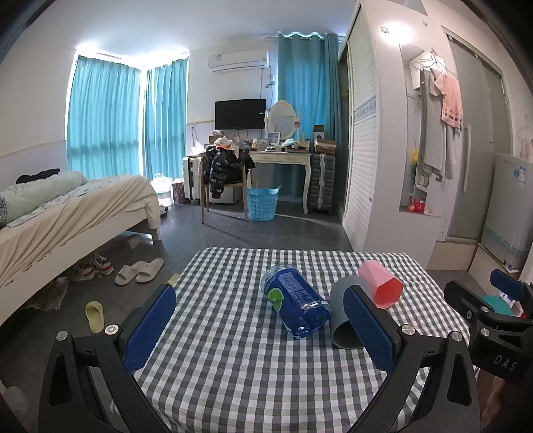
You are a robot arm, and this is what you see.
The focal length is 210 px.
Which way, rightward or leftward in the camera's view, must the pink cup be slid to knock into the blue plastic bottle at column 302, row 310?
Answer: leftward
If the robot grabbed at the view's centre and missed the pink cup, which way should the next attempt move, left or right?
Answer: right
